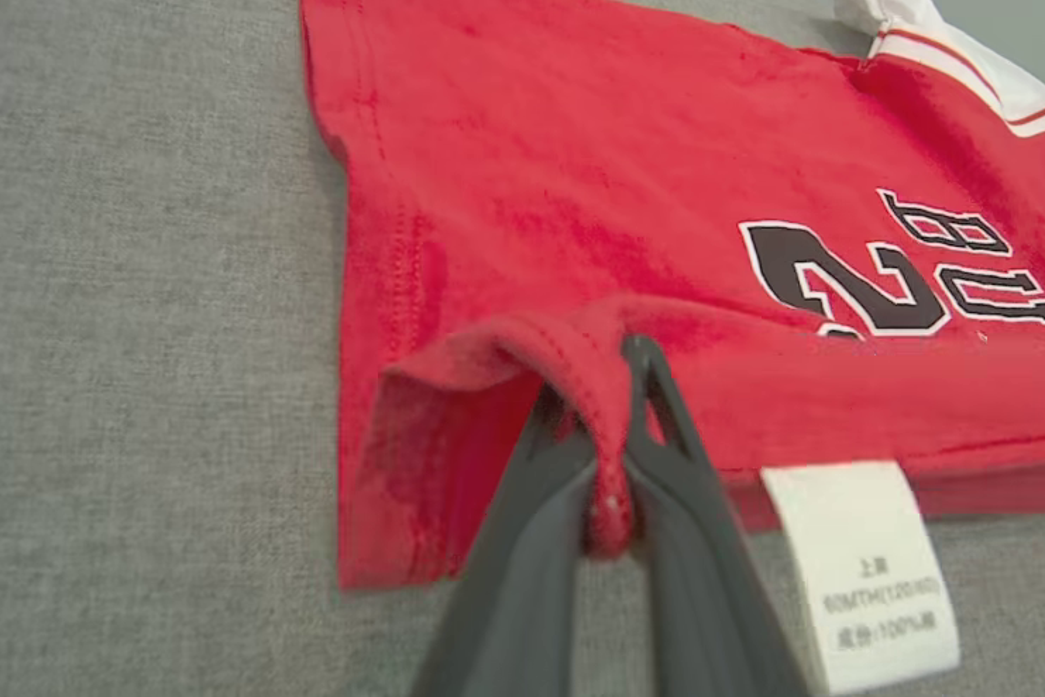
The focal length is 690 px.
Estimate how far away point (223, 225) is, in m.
0.175
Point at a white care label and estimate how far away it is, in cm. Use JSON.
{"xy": [872, 582], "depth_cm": 10.2}
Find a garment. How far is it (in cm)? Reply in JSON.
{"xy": [822, 215], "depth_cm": 27.2}
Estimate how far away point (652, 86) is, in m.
0.275
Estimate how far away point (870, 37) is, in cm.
38.7
